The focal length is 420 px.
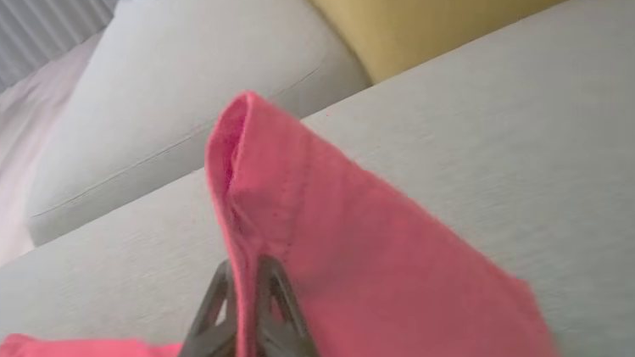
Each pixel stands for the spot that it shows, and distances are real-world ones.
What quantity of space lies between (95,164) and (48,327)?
33.5cm

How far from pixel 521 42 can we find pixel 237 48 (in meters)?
0.398

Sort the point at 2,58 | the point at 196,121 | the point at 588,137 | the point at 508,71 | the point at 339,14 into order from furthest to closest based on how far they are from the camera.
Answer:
the point at 2,58, the point at 339,14, the point at 196,121, the point at 508,71, the point at 588,137

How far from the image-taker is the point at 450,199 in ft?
0.825

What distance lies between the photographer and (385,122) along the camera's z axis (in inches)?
13.37

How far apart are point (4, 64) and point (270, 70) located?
3.872 meters

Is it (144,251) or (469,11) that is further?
(469,11)

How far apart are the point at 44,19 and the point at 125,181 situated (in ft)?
11.606

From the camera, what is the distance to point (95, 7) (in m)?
3.273

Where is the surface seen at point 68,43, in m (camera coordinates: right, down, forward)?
(-2.076, -1.146, 3.362)

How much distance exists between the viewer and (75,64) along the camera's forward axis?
2848 mm

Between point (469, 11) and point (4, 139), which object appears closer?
point (469, 11)

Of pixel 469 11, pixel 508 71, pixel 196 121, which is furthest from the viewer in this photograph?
pixel 196 121

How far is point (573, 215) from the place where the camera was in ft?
0.724

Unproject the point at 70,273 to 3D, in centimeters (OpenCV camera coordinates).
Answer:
(-22.0, 8.3, 33.7)

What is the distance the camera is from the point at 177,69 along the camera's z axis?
2.152 feet

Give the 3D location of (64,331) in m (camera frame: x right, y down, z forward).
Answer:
(-0.188, 0.113, 0.274)

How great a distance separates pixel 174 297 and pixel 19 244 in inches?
51.84

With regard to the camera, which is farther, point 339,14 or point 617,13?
point 339,14

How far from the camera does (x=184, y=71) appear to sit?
0.641 m

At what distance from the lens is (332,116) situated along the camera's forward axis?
383mm

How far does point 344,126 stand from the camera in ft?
1.170

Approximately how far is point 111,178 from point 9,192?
57.25 inches
